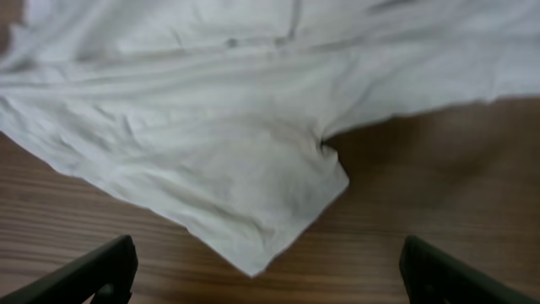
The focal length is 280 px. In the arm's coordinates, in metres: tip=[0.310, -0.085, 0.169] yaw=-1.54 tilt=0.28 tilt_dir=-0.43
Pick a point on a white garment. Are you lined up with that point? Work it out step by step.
White garment: pixel (177, 98)
Spot straight below the gripper: (246, 149)
Error right in the image ≈ -0.063 m
Error up in the image ≈ 0.050 m
Image right, in the arm's axes = (cos(yaw), sin(yaw)) = (cos(-1.54), sin(-1.54)) = (0.031, -1.000)
Image up, in the arm's axes = (-sin(yaw), cos(yaw)) = (1.000, 0.031)
Move = error right × image right + error up × image up = -0.063 × (0.031, -1.000) + 0.050 × (1.000, 0.031) = (0.048, 0.065) m
Goal = tip + move = (0.310, -0.085) + (0.048, 0.065) = (0.358, -0.020) m
Distance to move = √(0.048² + 0.065²) = 0.081 m
Lined up (within 0.02 m)? 0.081 ≥ 0.02, so no
